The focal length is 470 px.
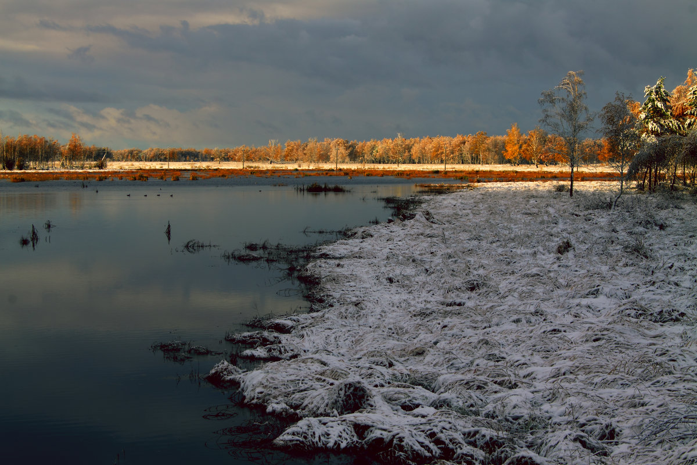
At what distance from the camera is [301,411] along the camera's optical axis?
22.9ft

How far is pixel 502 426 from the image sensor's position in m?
6.18

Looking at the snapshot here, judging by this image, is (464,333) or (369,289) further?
(369,289)

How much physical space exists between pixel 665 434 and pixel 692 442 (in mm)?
300

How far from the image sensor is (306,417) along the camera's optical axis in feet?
22.6

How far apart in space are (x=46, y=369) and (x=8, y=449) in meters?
2.71

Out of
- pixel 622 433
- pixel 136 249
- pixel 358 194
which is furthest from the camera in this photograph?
pixel 358 194

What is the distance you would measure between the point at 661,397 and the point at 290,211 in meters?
31.7

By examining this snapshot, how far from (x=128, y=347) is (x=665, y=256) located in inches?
595

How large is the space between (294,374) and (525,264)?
9534 mm

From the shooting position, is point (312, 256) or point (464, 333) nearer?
point (464, 333)

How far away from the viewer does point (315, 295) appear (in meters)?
13.2

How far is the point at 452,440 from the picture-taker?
598 cm

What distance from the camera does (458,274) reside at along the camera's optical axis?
548 inches

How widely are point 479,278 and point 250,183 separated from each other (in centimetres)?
6247

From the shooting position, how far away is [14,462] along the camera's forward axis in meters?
6.12

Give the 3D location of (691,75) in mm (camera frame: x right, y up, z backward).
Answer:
(25962, 11849, -35781)

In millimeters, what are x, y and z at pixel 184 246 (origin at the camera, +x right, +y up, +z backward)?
(-7604, -633, -21906)

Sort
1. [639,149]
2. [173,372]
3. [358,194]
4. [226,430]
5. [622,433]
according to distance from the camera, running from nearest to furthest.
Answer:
[622,433], [226,430], [173,372], [639,149], [358,194]

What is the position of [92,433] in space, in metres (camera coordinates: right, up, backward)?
(-3.70, -2.90, -6.84)

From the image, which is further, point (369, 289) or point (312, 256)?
point (312, 256)

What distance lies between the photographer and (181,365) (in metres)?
8.95

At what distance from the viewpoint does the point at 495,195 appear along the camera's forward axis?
44.3 m
